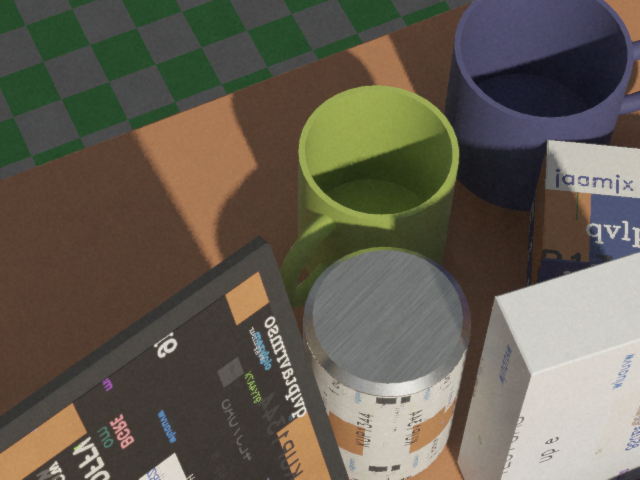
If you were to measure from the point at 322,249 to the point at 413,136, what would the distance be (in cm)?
7.5

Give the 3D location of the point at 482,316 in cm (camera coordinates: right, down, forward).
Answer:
(8.4, 3.9, 84.8)

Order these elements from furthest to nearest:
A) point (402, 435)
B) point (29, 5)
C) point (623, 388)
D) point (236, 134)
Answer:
point (29, 5), point (236, 134), point (402, 435), point (623, 388)

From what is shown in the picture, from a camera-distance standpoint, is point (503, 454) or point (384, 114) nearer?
point (503, 454)

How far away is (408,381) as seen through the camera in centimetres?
70.8

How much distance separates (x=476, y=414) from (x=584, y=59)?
0.24 metres

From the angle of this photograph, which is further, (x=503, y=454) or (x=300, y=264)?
(x=300, y=264)

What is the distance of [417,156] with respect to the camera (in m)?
0.85

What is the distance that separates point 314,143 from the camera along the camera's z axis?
2.697 ft

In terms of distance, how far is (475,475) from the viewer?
2.554ft

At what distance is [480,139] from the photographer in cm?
84.2

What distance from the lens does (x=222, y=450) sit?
2.270 feet

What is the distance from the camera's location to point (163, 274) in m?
0.86

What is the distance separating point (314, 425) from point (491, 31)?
0.867ft

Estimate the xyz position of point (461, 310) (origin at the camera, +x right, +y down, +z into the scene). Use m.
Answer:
(0.062, 0.031, 0.726)

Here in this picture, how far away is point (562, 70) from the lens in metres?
0.91

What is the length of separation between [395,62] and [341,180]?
9.0 centimetres

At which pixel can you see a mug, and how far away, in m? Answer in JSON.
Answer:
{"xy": [371, 174], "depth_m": 0.880}
